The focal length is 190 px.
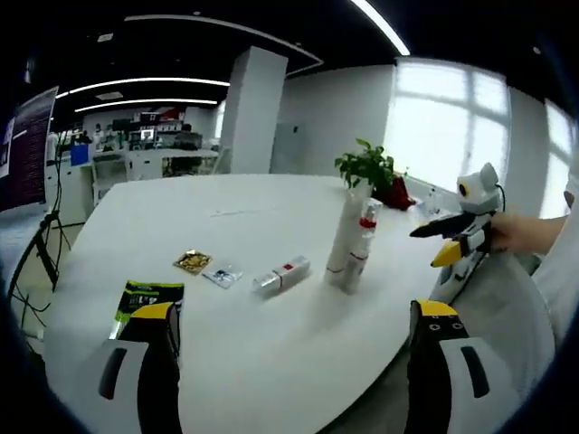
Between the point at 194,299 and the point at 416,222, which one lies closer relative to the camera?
the point at 194,299

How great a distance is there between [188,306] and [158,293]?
0.062 meters

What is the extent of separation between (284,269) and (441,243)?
0.711m

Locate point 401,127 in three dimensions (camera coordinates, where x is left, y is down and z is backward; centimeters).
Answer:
(-143.2, -119.6, -206.0)

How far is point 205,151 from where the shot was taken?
263.1 centimetres

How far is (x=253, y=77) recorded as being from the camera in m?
2.356

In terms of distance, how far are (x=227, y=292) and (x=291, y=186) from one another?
2.810 ft

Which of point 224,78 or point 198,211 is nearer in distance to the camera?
point 198,211

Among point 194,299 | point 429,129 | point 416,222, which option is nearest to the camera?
point 194,299

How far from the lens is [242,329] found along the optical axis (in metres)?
0.231

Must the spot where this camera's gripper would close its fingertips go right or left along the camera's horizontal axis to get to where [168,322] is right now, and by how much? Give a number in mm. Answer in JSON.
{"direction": "left", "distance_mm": 61}

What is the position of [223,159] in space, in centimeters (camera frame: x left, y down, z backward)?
(72.0, -58.4, -180.5)

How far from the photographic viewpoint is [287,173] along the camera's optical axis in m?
3.783

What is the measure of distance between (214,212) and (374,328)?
1.790 ft

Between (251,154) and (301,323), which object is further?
(251,154)

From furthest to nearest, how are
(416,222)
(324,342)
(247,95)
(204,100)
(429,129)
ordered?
(204,100)
(247,95)
(429,129)
(416,222)
(324,342)

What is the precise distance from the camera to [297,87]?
3.305 m

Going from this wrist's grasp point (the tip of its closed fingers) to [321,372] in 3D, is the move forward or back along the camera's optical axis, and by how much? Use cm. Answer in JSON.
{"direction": "forward", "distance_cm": 5.7}

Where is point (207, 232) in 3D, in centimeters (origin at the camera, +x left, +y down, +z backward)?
(22.2, 4.1, -46.1)

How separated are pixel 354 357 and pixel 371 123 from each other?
285.0 cm

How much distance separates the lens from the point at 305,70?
3022 mm

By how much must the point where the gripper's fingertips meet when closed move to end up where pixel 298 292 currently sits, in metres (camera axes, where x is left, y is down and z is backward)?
(-0.010, 0.085, -0.201)

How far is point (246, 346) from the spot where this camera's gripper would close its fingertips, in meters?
0.158

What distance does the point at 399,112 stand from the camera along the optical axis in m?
2.027

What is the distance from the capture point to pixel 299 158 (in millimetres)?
3482

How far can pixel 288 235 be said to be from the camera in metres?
0.527

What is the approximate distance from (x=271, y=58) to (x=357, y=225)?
332.9cm
